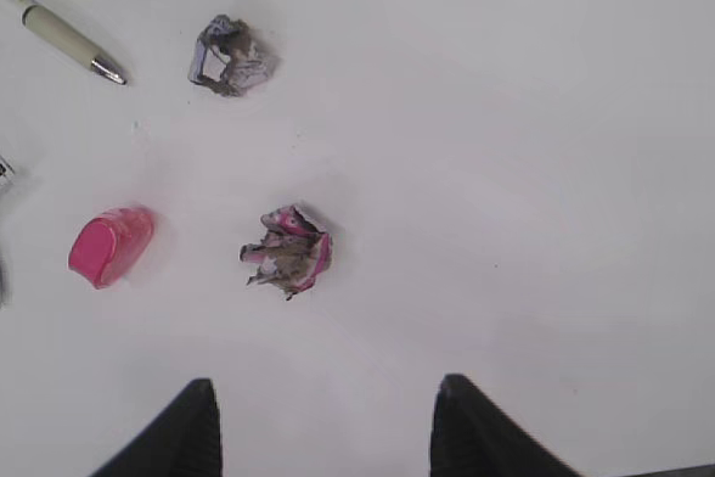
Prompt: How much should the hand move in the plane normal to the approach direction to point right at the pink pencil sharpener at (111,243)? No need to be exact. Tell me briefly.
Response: Shift 4 inches left and 1 inch down.

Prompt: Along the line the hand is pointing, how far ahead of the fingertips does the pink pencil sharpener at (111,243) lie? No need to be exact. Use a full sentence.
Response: Projected onto the approach axis, the distance from the fingertips to the pink pencil sharpener at (111,243) comes to 6 inches.

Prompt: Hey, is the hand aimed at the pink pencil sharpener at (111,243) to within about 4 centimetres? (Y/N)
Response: N

